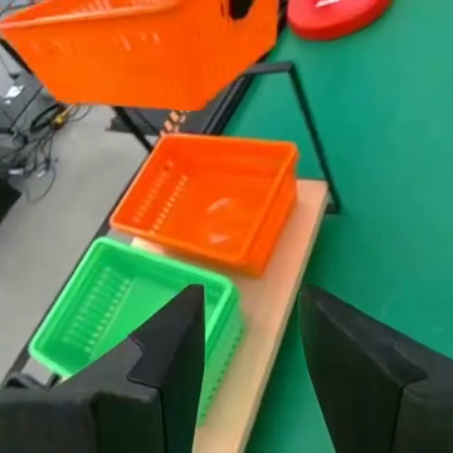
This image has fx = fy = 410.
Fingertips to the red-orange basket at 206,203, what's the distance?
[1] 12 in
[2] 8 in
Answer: 1
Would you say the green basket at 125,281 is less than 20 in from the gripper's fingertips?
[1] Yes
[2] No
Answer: 1
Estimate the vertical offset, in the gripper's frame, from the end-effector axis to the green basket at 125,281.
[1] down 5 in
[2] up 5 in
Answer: 1
